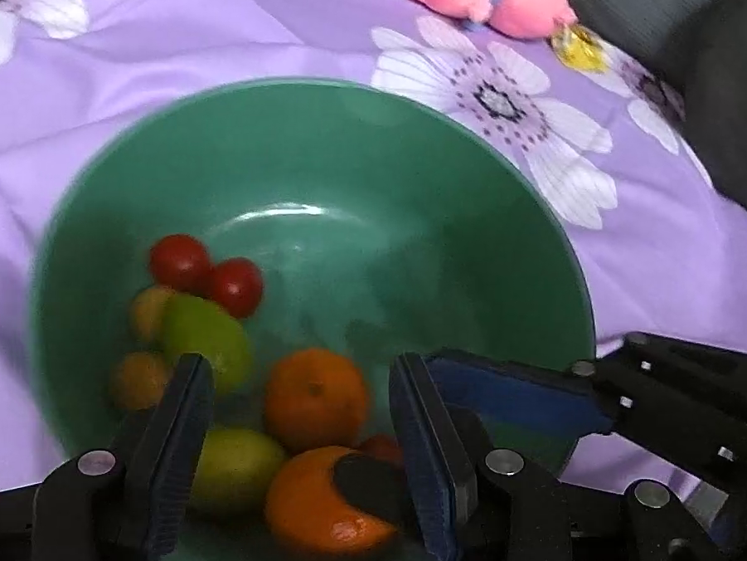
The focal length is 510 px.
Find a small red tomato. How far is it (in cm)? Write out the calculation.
Location: (233, 280)
Opposite edges: (213, 267), (260, 302)
Apparent size = sqrt((260 - 213)^2 + (302 - 267)^2) = 59 px
Real size ≈ 2.6 cm
Depth = focal length * real size / apparent size = 510 * 2.6 / 59 = 22.5 cm
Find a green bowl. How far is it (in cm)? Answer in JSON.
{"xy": [390, 231], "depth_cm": 26.2}
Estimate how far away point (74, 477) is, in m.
0.07
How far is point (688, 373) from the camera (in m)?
0.12
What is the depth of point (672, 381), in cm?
12.0
